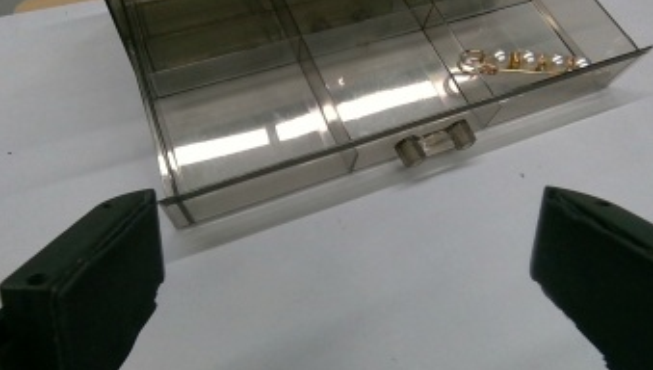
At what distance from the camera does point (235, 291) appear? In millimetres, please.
154 millimetres.
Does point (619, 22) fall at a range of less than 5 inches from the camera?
No.
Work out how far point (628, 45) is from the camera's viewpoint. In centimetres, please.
20.8 centimetres.
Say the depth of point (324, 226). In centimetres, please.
17.3 centimetres.
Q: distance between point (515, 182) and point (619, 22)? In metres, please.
0.169 metres.
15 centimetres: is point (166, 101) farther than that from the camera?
Yes.
